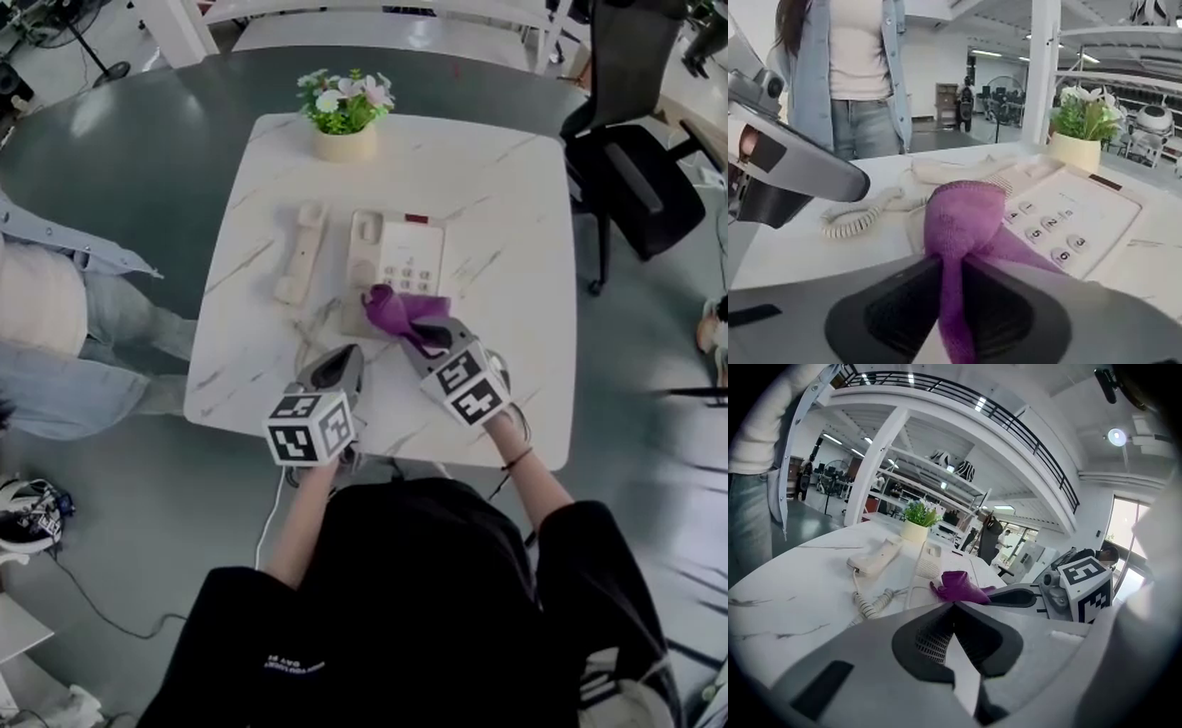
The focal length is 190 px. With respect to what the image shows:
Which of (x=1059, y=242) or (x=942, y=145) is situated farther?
(x=942, y=145)

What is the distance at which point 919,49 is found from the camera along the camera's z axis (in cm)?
412.2

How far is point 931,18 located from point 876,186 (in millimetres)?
4285

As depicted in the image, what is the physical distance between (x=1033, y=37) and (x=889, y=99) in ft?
6.625

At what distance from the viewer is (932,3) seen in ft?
9.195

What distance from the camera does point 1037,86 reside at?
1.811 meters

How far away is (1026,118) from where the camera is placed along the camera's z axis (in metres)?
2.085

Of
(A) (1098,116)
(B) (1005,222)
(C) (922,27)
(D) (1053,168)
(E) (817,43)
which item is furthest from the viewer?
(C) (922,27)

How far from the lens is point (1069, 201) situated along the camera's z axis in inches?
6.75

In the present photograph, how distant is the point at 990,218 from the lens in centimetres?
12.1

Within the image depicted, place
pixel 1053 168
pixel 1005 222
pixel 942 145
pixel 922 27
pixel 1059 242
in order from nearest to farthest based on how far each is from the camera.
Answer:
pixel 1059 242, pixel 1005 222, pixel 1053 168, pixel 942 145, pixel 922 27

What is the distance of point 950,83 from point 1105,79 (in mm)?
4373

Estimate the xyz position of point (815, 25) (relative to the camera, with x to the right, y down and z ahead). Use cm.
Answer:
(-37.6, -40.7, 33.1)

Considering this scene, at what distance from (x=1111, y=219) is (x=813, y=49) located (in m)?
0.685

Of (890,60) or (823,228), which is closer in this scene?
(823,228)

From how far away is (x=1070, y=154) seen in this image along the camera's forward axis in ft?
1.210

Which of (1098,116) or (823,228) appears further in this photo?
(1098,116)

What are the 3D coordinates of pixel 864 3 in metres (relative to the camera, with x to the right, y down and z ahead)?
(-0.259, -0.496, 0.362)

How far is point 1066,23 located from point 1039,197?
14.630 feet

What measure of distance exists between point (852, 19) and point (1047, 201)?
0.632 metres

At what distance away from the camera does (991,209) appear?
4.90 inches

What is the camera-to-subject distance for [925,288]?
0.088 metres

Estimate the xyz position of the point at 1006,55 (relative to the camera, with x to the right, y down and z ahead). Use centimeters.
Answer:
(161.4, -388.0, 492.7)
